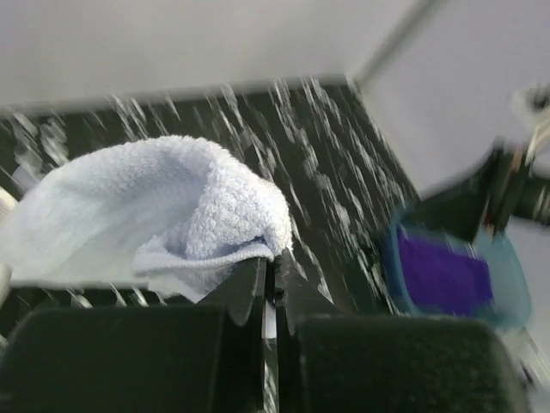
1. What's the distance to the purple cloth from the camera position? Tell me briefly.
About 732 millimeters.
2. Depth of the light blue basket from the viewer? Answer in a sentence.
Its depth is about 730 millimeters.
